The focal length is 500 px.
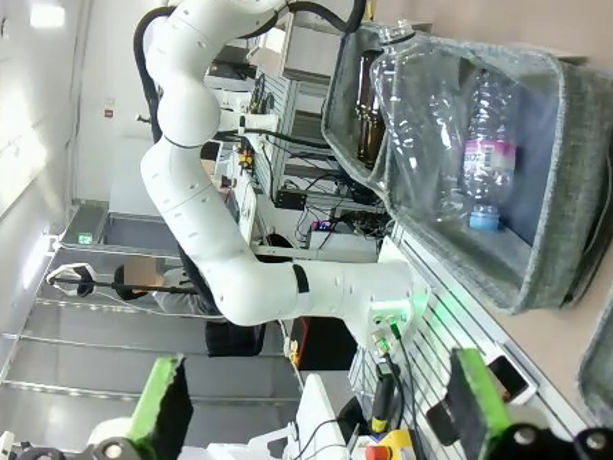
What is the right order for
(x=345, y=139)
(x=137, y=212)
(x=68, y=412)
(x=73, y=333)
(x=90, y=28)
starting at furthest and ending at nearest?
1. (x=137, y=212)
2. (x=90, y=28)
3. (x=73, y=333)
4. (x=68, y=412)
5. (x=345, y=139)

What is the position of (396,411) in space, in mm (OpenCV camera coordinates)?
(182, 371, 961)

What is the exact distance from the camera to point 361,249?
2542 mm

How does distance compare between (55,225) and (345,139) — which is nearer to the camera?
(345,139)

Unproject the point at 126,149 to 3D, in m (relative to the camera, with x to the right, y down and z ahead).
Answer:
(-2.023, -0.897, 5.271)

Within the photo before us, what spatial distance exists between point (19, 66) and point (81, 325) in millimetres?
2201

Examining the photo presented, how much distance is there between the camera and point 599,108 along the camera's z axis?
0.323 metres

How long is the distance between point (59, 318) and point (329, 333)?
2.815m

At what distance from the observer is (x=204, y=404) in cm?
348.0

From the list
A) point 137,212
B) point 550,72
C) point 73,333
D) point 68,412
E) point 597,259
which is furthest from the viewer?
point 137,212

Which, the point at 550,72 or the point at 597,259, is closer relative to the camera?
the point at 550,72

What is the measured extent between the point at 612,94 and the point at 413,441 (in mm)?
763

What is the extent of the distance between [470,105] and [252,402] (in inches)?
132.59

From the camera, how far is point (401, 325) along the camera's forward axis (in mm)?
952

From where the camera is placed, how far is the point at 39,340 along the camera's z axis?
358.7 cm

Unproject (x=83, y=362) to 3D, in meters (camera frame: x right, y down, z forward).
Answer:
(-1.753, 1.050, 3.548)

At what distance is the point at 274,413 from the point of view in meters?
3.510

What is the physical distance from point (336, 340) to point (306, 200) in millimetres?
709

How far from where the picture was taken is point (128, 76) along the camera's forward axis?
198.92 inches

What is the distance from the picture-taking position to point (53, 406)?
3115mm

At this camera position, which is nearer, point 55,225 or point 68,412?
point 68,412

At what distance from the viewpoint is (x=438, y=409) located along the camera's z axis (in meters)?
0.671

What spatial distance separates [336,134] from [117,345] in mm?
3535
